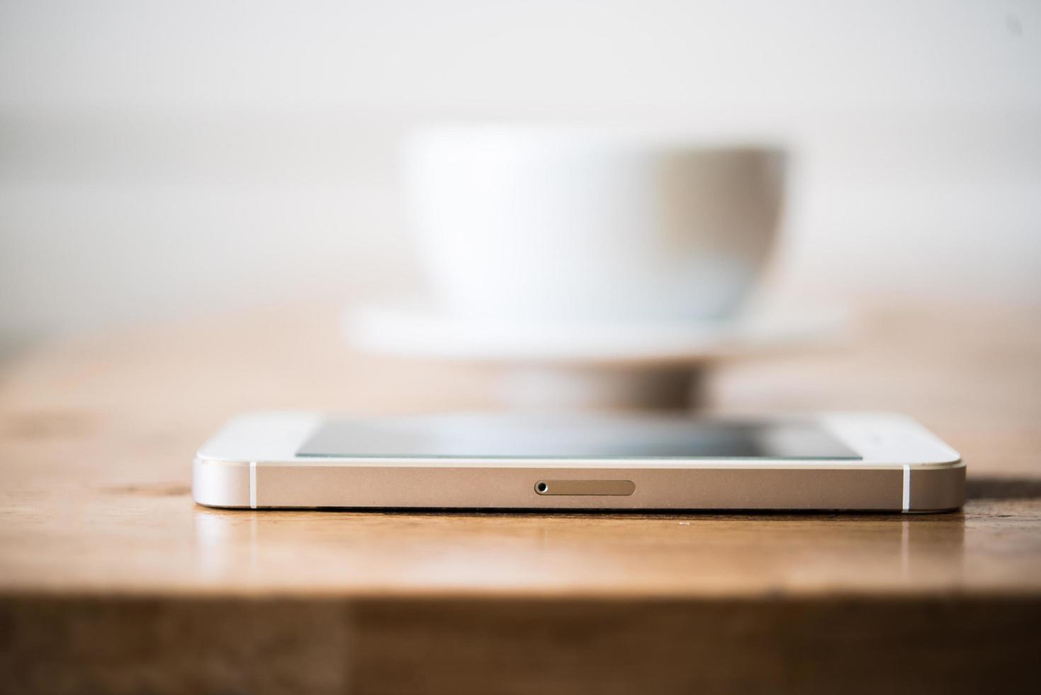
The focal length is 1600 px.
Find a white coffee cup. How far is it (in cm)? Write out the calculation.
Pixel: (589, 222)
Edges: (411, 215), (774, 231)
Size in the image = sqrt((774 - 411)^2 + (231 - 215)^2) = 363 px
Real size ≈ 9.0 cm
Distance from the camera = focal length * real size / size in the image = 1600 * 9.0 / 363 = 39.7 cm
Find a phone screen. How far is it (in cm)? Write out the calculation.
Pixel: (572, 440)
Edges: (310, 440), (859, 457)
Size in the image = sqrt((859 - 310)^2 + (457 - 440)^2) = 549 px
Real size ≈ 10.1 cm
Distance from the camera = focal length * real size / size in the image = 1600 * 10.1 / 549 = 29.4 cm
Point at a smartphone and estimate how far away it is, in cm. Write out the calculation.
Pixel: (577, 465)
Edges: (197, 459), (962, 465)
Size in the image = sqrt((962 - 197)^2 + (465 - 459)^2) = 765 px
Real size ≈ 13.1 cm
Distance from the camera = focal length * real size / size in the image = 1600 * 13.1 / 765 = 27.4 cm
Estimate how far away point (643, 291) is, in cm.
39.7
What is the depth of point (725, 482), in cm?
27.1
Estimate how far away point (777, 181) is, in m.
0.404
